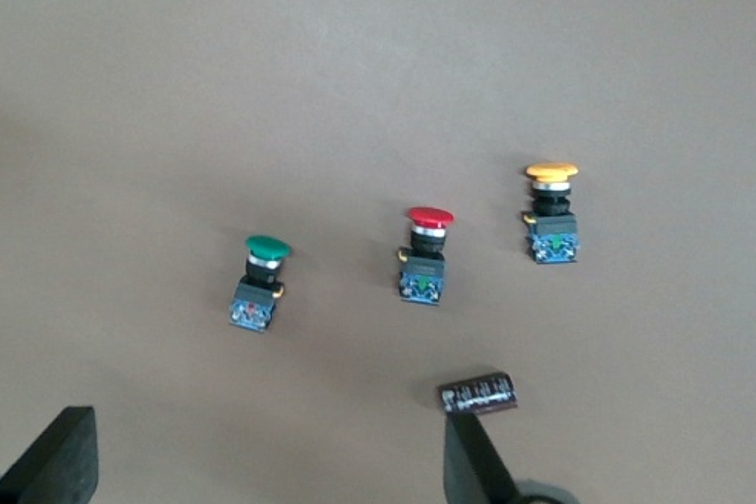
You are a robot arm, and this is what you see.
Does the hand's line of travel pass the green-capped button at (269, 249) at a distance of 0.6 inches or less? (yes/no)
no
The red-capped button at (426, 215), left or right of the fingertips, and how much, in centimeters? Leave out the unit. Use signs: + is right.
10.6
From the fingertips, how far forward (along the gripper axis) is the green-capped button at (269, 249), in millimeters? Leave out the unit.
346
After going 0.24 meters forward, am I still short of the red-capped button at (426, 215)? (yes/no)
yes
